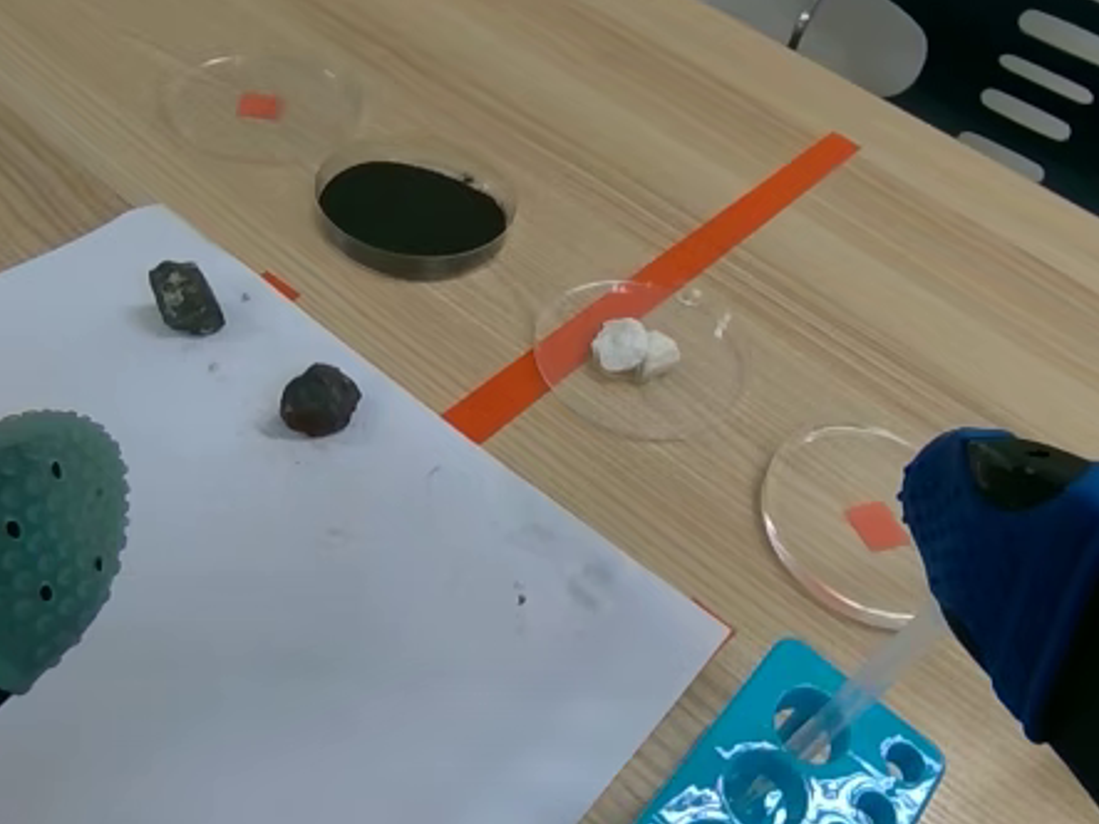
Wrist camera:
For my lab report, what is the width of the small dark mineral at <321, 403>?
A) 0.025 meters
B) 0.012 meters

A

